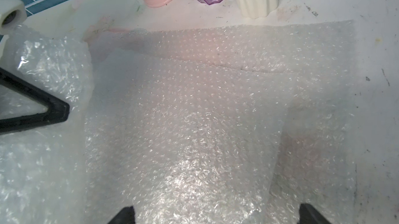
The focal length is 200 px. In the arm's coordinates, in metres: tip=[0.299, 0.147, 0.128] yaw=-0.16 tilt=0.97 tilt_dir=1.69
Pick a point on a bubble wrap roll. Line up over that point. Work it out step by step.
Bubble wrap roll: pixel (14, 177)
Spot straight below the gripper: (255, 209)
Offset right in the picture ≈ -0.159 m
Offset up in the picture ≈ 0.019 m
Picture right, in the arm's axes = (cos(yaw), sin(yaw)) = (cos(-0.16), sin(-0.16)) = (0.987, -0.159)
Picture up, in the arm's axes = (-sin(yaw), cos(yaw)) = (0.159, 0.987)
Move = offset right × picture right + offset up × picture up = -0.159 × (0.987, -0.159) + 0.019 × (0.159, 0.987) = (-0.154, 0.044) m
Target = tip + move = (0.299, 0.147) + (-0.154, 0.044) = (0.145, 0.191) m
Length of the move = √((-0.154)² + 0.044²) = 0.160 m
Already lined up (within 0.02 m)? 0.160 ≥ 0.02, so no
